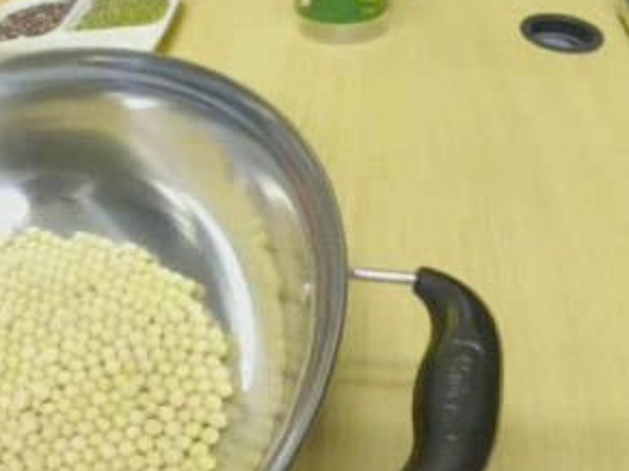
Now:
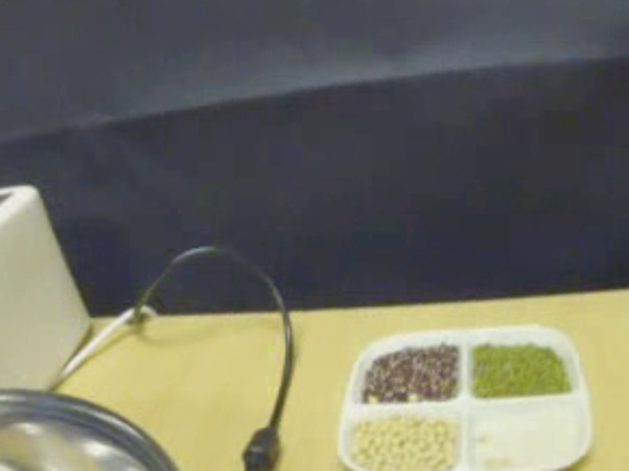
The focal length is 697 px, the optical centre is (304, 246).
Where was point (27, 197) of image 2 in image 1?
out of view
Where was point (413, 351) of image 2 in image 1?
[43, 5]
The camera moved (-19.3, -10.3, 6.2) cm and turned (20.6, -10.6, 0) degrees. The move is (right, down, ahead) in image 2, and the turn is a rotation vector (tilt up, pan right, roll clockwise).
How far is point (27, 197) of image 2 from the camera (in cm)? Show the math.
Same point in image 1: out of view, so can't triangulate
Depth ≈ 55.5 cm
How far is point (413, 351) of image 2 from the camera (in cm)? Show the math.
Same point in image 1: (43, 5)
Lens distortion: too large to triangulate
Depth ≈ 51.2 cm
